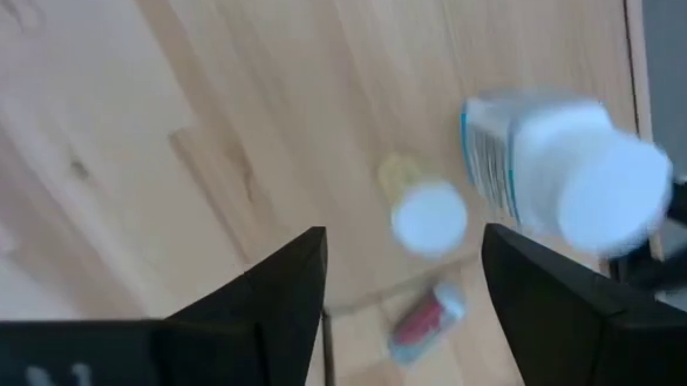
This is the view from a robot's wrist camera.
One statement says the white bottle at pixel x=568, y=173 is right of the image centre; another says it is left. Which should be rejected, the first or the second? The second.
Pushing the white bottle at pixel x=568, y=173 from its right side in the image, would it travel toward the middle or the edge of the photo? The middle.
